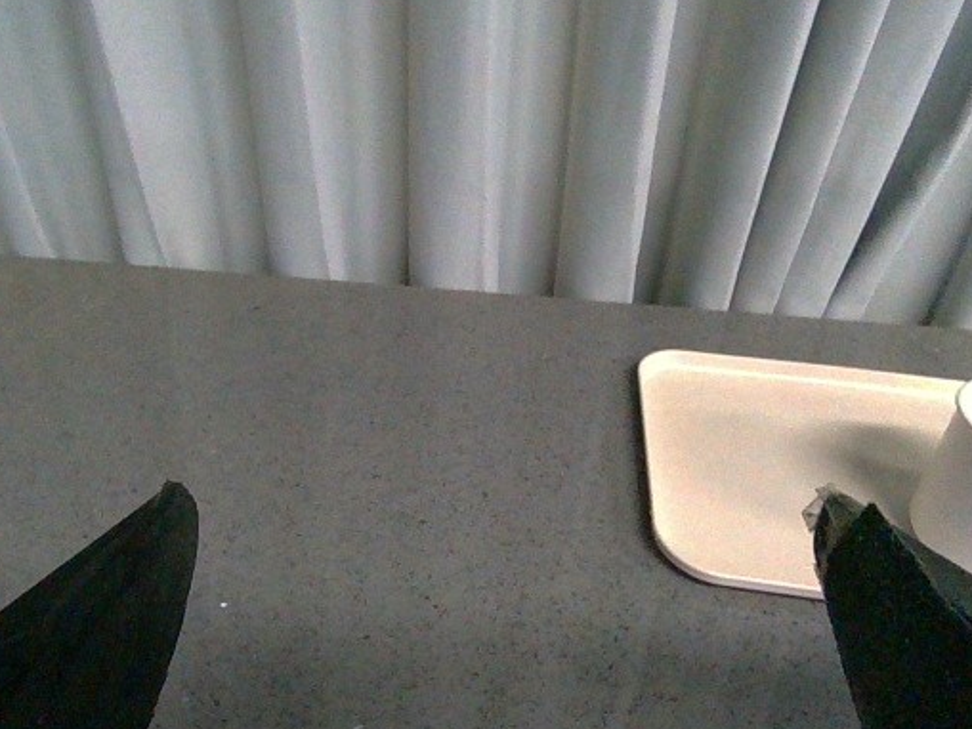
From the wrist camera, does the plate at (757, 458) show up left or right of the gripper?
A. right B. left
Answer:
A. right
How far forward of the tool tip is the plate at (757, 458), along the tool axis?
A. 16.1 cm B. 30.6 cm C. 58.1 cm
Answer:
B. 30.6 cm
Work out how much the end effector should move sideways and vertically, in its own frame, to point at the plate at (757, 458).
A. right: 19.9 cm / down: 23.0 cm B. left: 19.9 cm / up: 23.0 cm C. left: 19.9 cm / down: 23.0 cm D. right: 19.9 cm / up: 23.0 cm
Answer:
A. right: 19.9 cm / down: 23.0 cm
